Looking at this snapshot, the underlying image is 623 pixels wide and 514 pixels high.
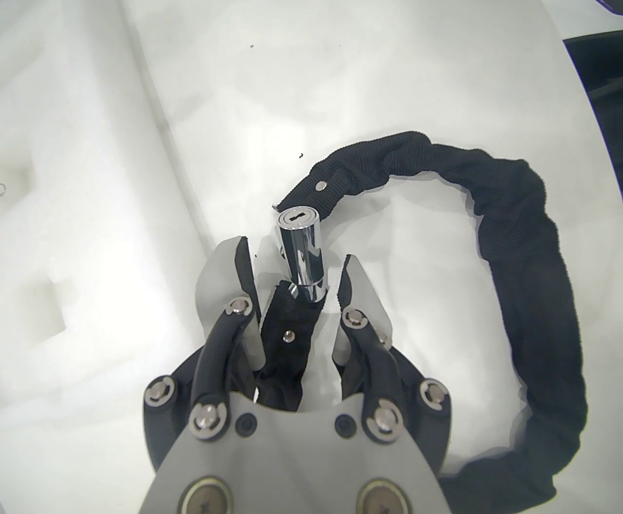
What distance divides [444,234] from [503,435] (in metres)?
0.121

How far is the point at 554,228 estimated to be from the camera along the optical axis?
9.6cm

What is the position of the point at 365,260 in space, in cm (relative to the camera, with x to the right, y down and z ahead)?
(3.9, 0.0, 13.5)

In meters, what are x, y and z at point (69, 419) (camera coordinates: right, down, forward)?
(-0.185, 0.128, 0.171)

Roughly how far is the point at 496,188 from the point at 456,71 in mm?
81

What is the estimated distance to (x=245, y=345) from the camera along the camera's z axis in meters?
0.085

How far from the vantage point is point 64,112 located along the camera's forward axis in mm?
128

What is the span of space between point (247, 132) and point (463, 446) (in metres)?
0.229

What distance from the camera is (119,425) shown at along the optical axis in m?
0.162

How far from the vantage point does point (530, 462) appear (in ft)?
0.349

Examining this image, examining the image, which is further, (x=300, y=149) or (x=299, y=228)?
(x=300, y=149)

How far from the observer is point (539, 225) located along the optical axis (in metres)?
0.097

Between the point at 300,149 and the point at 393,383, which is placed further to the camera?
the point at 300,149

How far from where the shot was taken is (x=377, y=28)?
0.133 m

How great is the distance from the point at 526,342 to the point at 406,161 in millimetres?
106

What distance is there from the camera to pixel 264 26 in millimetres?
145

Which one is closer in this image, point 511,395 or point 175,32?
point 511,395

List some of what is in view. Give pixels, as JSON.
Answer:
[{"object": "black chain", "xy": [531, 235]}]
